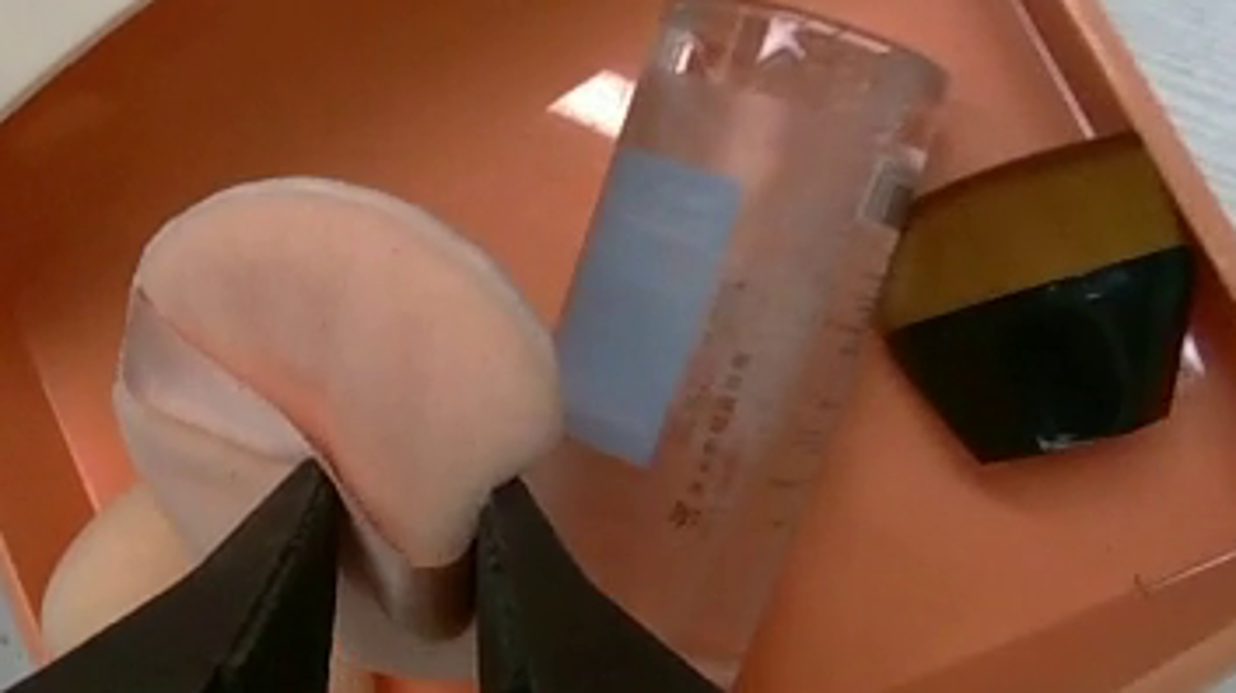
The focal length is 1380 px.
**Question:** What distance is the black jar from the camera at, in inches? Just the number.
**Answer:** 7.1

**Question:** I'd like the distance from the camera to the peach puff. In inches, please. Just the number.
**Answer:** 5.6

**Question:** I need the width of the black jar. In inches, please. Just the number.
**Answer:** 1.6

